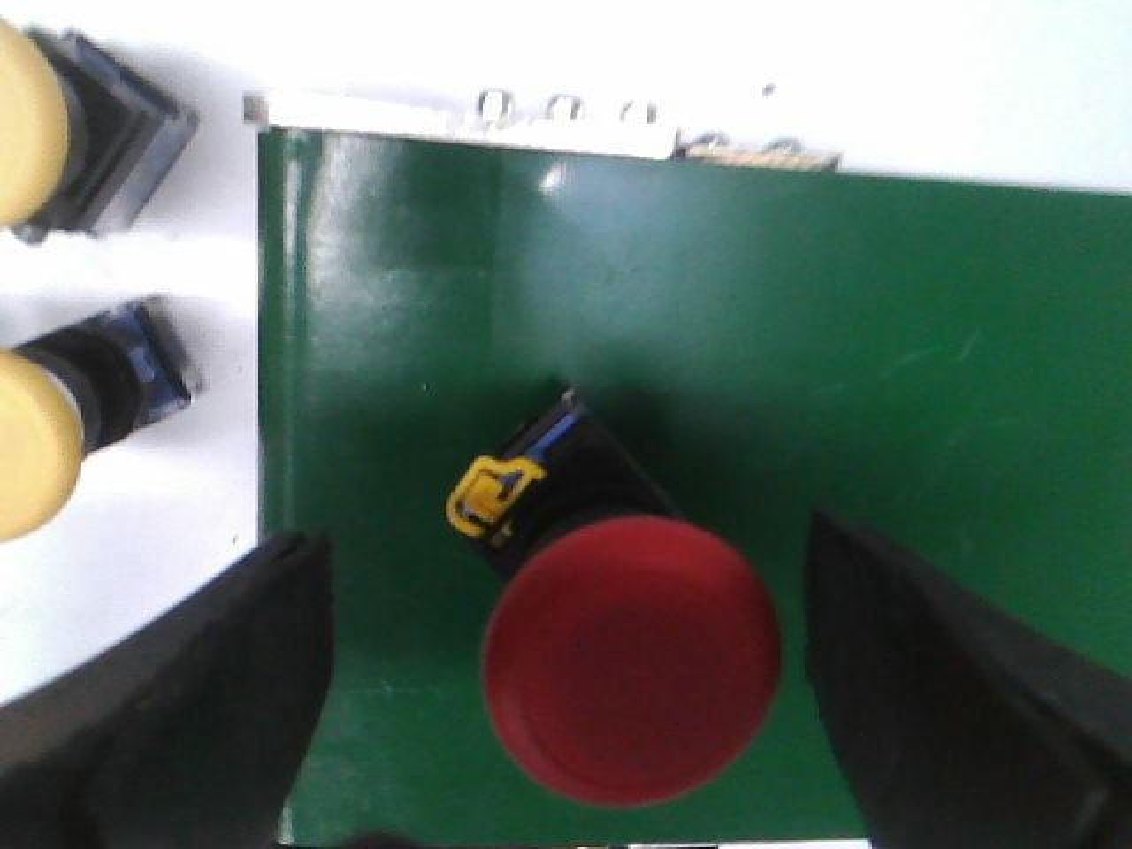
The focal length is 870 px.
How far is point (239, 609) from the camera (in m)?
0.091
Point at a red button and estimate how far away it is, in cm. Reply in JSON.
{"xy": [634, 650], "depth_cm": 11.3}
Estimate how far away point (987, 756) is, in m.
0.077
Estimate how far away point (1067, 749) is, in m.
0.066
